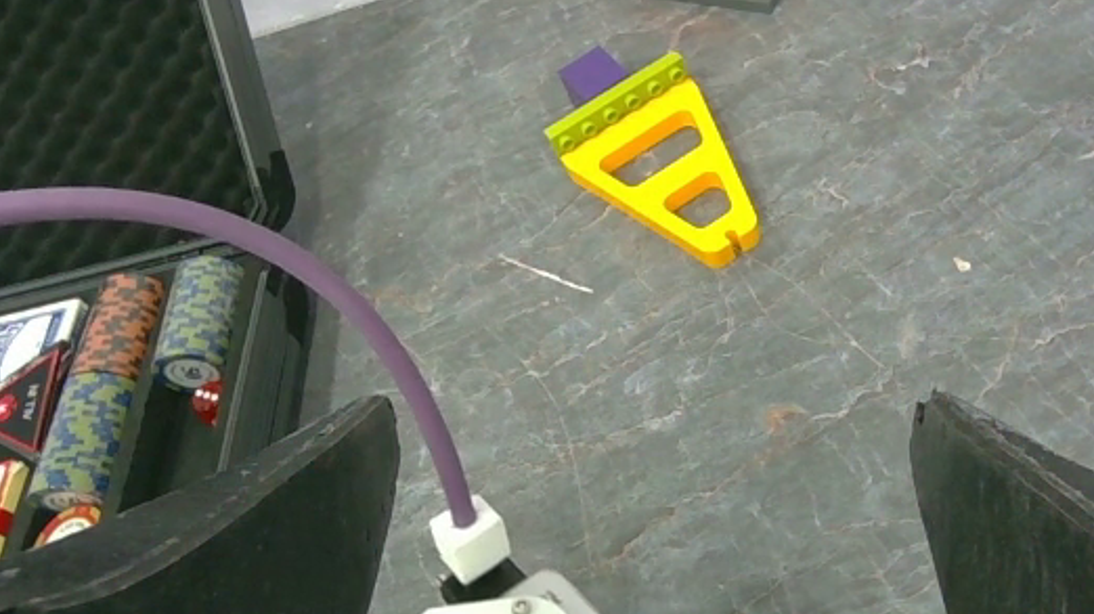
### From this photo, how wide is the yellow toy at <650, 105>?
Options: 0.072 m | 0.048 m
0.072 m

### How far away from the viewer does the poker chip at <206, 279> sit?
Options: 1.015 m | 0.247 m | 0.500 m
0.500 m

